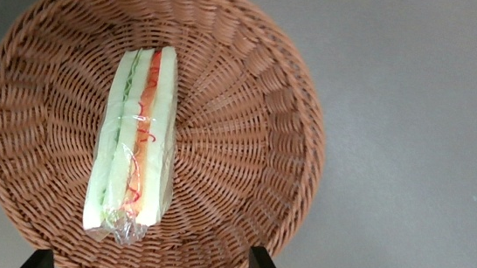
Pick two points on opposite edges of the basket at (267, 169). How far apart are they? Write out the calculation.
Real size ≈ 28.8 cm
Edges: (15, 22), (288, 242)
Apparent size = √((288 − 15)² + (242 − 22)²) = 351 px
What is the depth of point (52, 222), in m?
0.329
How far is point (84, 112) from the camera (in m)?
0.323
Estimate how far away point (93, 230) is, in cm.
21.9
